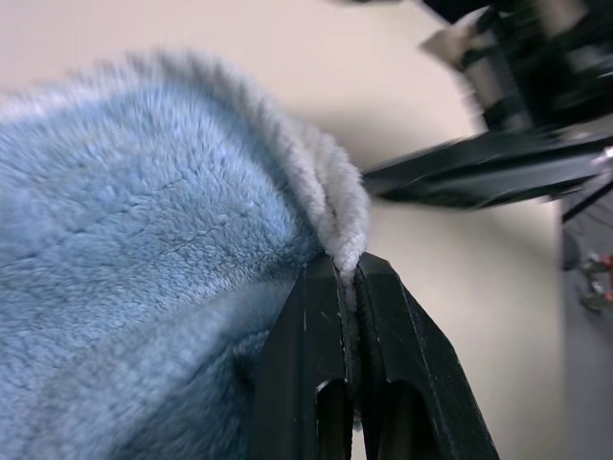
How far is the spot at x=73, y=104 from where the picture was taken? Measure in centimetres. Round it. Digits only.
9
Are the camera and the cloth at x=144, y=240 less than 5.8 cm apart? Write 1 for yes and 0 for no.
0
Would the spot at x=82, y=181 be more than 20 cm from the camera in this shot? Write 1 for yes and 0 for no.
0
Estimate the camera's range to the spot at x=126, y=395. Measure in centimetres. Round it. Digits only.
7
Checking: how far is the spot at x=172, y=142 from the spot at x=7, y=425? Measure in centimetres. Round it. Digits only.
7
